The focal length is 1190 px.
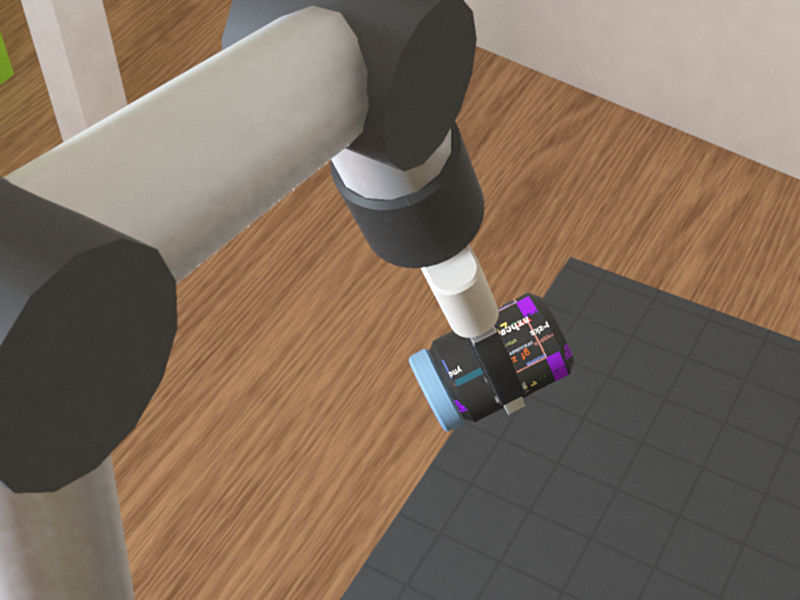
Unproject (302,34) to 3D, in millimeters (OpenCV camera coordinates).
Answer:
(-38, -103, 464)

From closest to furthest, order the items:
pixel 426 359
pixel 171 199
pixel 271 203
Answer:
pixel 171 199 → pixel 271 203 → pixel 426 359

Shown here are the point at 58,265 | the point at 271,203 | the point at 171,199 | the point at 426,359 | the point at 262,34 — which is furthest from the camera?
the point at 426,359

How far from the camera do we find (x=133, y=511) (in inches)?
85.03

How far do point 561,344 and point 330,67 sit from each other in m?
0.35

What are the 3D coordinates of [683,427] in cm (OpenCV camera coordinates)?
(26.6, 12.0, 112.0)

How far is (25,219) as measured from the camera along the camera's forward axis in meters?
0.32

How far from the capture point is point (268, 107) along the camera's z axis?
1.397 feet

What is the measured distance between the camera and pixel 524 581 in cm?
101.3

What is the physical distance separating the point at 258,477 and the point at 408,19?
180.1 centimetres

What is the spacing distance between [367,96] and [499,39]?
8.691 ft

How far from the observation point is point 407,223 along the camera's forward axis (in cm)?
58.0

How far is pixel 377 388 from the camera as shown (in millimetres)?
2339

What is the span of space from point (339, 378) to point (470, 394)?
1.61 metres

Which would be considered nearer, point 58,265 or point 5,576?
point 58,265

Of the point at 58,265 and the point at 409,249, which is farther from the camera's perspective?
the point at 409,249

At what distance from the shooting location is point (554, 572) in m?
1.02

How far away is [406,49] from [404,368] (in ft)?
6.27

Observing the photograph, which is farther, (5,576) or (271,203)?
(271,203)

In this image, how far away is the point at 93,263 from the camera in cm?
31.5

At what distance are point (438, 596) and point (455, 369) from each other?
32.1cm

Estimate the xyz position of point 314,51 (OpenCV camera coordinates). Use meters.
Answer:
(-0.033, -0.096, 0.460)

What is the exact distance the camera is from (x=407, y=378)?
2.35 m
